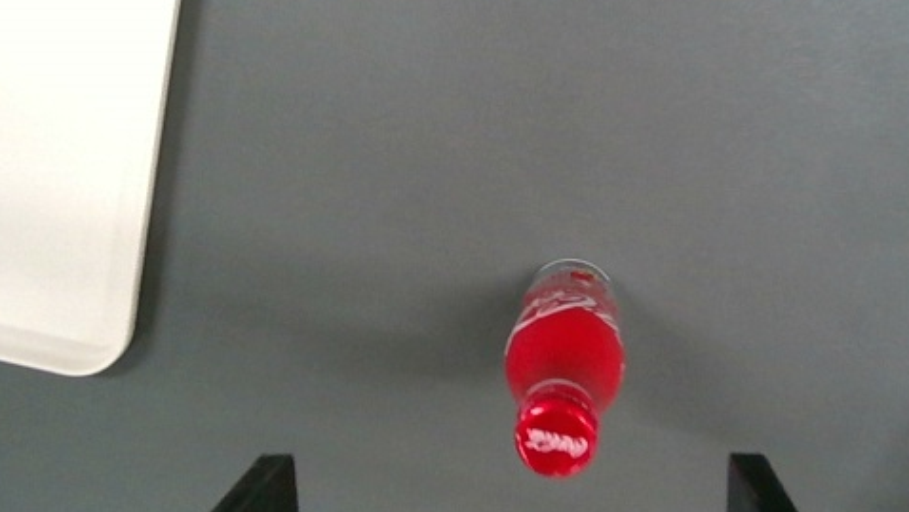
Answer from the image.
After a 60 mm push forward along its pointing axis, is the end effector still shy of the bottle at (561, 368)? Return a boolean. True
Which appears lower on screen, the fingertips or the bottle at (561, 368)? The fingertips
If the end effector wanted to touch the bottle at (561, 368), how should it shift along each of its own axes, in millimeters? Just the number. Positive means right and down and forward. [13, 21, 125]
